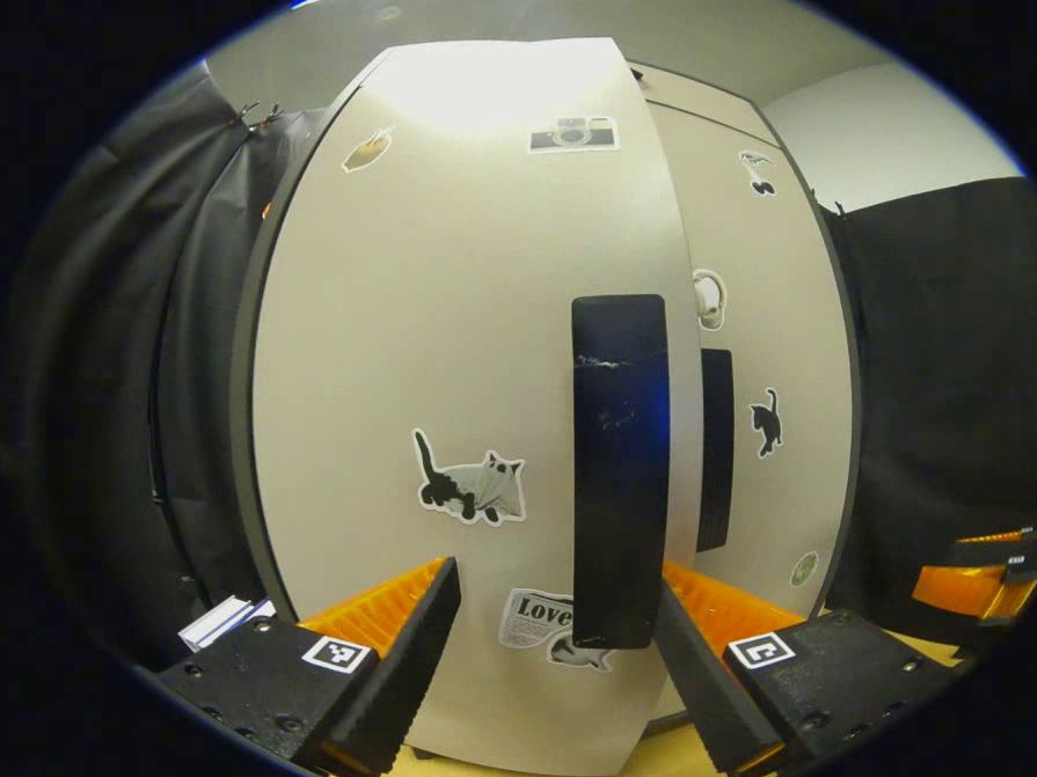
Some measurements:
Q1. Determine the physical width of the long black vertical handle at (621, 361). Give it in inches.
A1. Just about 1.2 inches.

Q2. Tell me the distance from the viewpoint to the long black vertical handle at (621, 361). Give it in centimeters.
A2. About 12.0 centimeters from the camera.

